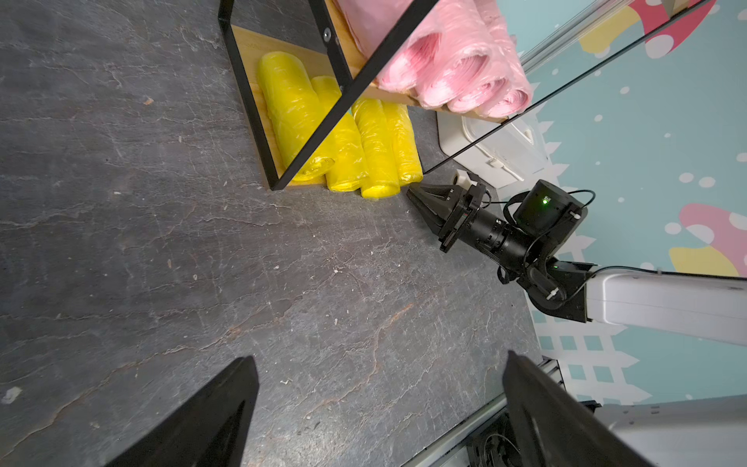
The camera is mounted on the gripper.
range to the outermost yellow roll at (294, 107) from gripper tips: 10 inches
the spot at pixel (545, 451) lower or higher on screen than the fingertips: lower
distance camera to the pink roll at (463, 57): 7 inches
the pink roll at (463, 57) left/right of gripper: right
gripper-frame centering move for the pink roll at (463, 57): 2 inches right and 4 inches up
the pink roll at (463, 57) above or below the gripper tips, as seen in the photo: above
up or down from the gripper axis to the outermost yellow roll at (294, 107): up
